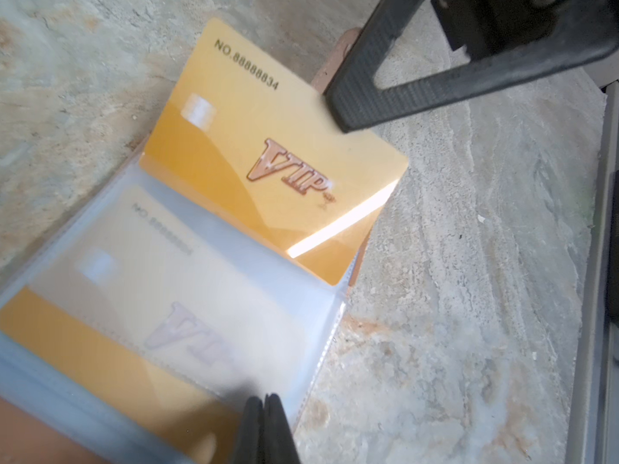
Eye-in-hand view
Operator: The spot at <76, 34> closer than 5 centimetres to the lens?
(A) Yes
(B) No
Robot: (B) No
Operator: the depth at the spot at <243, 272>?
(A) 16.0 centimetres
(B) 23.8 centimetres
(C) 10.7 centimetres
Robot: (C) 10.7 centimetres
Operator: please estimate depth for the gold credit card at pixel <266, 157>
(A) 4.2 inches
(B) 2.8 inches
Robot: (A) 4.2 inches
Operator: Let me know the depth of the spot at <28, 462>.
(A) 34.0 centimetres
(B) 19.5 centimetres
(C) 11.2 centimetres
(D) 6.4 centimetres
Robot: (D) 6.4 centimetres
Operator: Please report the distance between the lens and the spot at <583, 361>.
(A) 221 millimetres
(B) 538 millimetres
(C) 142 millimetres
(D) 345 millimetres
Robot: (A) 221 millimetres
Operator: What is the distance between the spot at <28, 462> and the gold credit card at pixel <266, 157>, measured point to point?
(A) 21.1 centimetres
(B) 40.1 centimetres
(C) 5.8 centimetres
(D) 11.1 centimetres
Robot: (D) 11.1 centimetres
